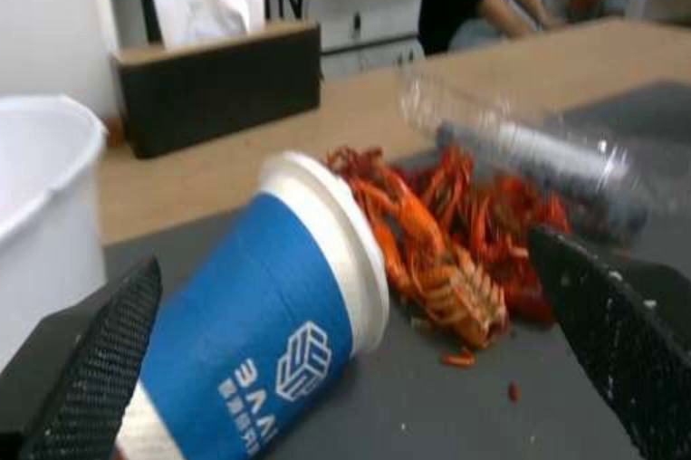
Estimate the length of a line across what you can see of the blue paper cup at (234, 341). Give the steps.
Real span ≈ 7.3 cm
Edge pixels: (172, 297), (314, 399)
Span in pixels = sqrt((314 - 172)^2 + (399 - 297)^2) = 175 px
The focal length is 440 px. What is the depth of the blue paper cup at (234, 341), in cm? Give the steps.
Distance = focal length * real span / span in pixels = 440 * 7.3 / 175 = 18.4 cm
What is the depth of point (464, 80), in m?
0.605
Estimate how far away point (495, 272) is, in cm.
26.6
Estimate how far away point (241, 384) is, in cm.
17.8
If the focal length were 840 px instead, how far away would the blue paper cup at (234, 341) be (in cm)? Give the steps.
Distance = focal length * real span / span in pixels = 840 * 7.3 / 175 = 35.0 cm
